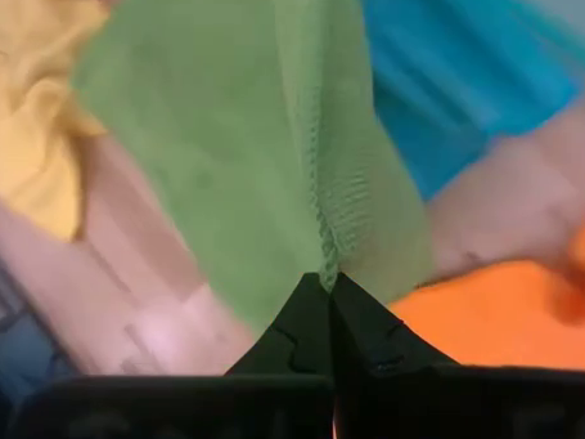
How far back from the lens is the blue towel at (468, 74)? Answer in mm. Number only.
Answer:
245
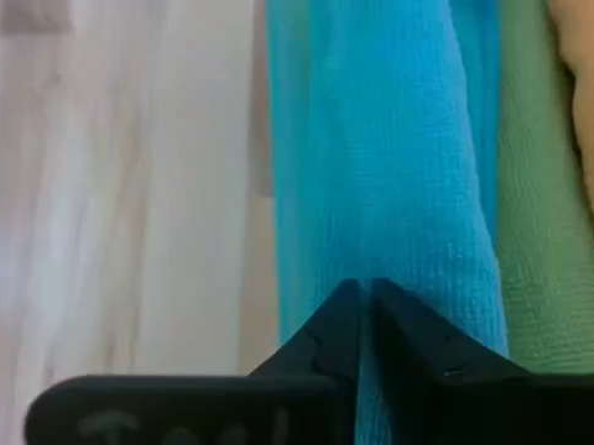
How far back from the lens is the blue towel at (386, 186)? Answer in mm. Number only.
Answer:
116
